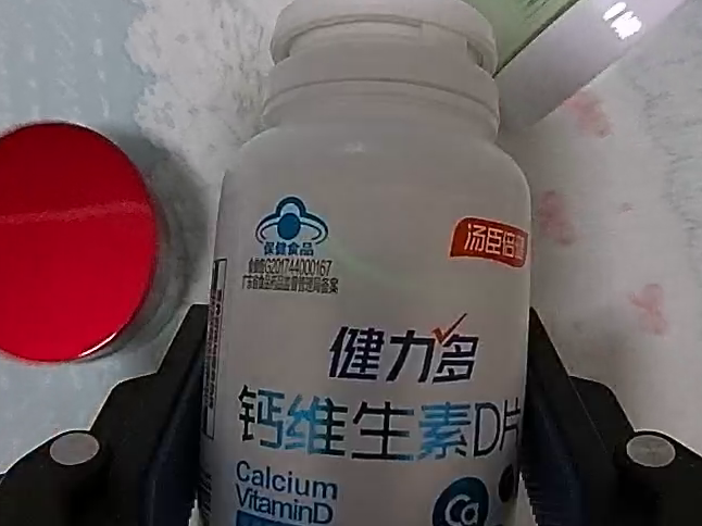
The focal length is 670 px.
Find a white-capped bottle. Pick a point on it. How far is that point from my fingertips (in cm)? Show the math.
Where the fingertips would meet: pixel (362, 340), depth ≈ 13.1 cm
White-capped bottle: pixel (366, 325), depth ≈ 8.3 cm
Ahead = object depth − fingertip depth = 8.3 − 13.1 = -4.8 cm
Right of the fingertips ≈ 0.1 cm
Down from the fingertips ≈ -1.5 cm
Straight-line distance = √(ahead² + right² + down²) = √((-4.8)² + 0.1² + (-1.5)²) = 5.0 cm
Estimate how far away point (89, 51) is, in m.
0.152
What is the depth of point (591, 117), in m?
0.163
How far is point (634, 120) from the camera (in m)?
0.165
